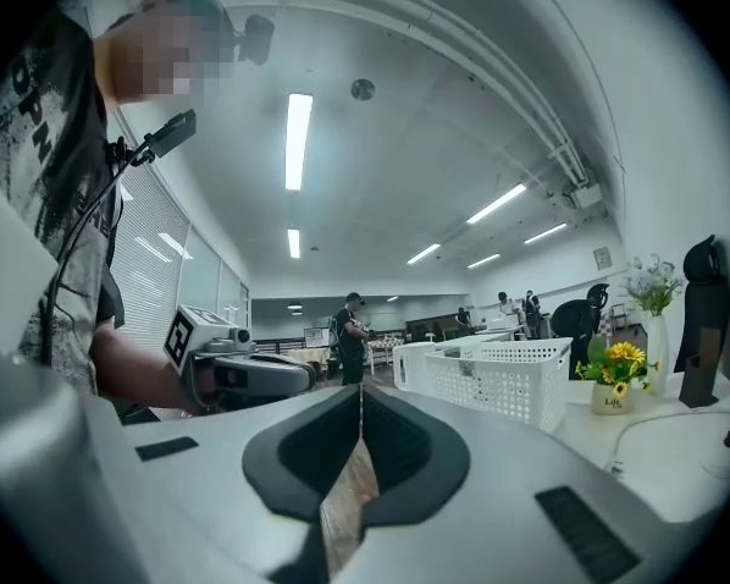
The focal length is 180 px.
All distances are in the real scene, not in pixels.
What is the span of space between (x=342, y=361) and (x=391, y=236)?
3.97 m

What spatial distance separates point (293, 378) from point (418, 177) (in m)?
3.86

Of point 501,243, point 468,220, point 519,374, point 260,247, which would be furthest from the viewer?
point 501,243

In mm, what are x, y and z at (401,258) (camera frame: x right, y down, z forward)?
(1280, -1193, 6433)

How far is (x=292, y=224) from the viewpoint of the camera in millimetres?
4134

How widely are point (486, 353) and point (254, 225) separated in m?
4.82

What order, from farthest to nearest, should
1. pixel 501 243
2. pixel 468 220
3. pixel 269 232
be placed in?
pixel 501 243
pixel 269 232
pixel 468 220

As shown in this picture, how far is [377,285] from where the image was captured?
5.96 metres

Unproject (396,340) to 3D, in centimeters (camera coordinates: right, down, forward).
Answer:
(84.4, 130.5, 486.1)

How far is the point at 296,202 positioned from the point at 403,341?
14.216 feet

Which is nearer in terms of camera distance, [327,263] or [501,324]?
[501,324]

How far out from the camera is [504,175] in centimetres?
282.4

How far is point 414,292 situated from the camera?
20.140ft

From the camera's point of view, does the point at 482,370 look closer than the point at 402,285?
Yes

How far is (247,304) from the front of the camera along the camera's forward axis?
4405 mm

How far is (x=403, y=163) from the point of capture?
9.082ft

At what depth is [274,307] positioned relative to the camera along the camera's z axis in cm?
592.3

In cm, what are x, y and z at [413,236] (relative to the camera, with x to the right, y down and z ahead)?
(142.8, -164.6, 525.9)

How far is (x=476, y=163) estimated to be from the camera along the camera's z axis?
2665 mm

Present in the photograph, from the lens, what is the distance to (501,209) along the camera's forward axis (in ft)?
12.30

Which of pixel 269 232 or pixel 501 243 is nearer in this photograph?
pixel 269 232

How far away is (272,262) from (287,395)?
595.3 cm

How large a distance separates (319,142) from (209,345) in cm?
313.0
